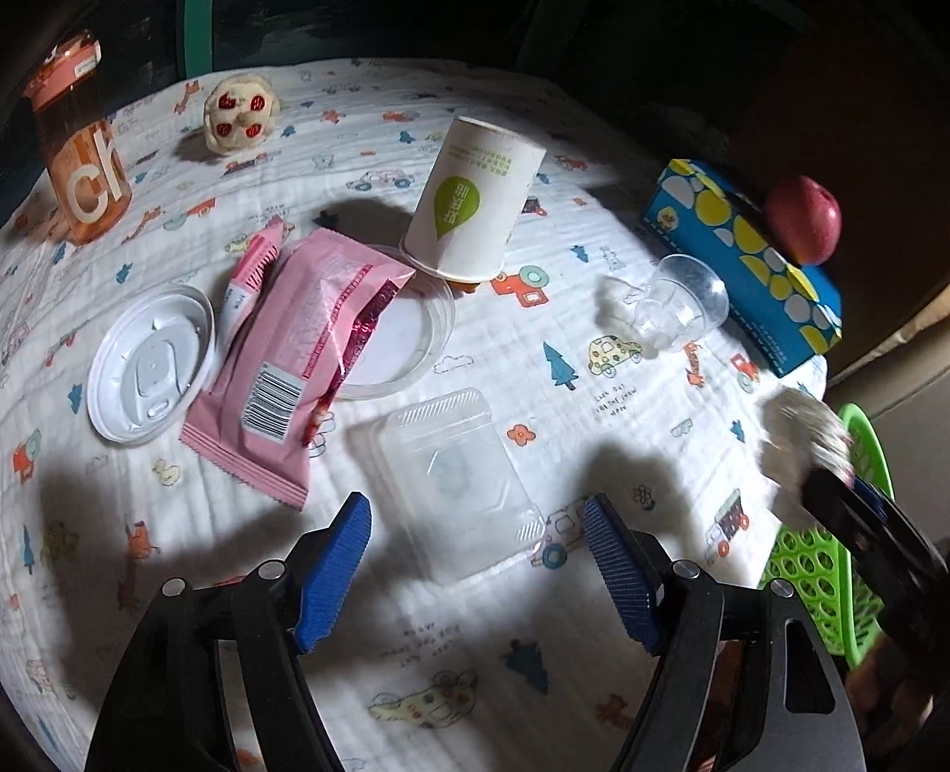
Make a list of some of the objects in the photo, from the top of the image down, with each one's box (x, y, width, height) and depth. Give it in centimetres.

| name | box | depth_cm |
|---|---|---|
| white paper cup | [403, 118, 143, 165] | 15.9 |
| blue tissue box | [643, 159, 198, 217] | 26.9 |
| pink snack package | [210, 216, 73, 168] | 14.4 |
| pink snack package | [181, 229, 233, 281] | 13.9 |
| clear plastic container | [336, 245, 119, 155] | 19.6 |
| clear plastic cup | [622, 254, 107, 97] | 20.4 |
| clear plastic container | [379, 388, 165, 198] | 16.3 |

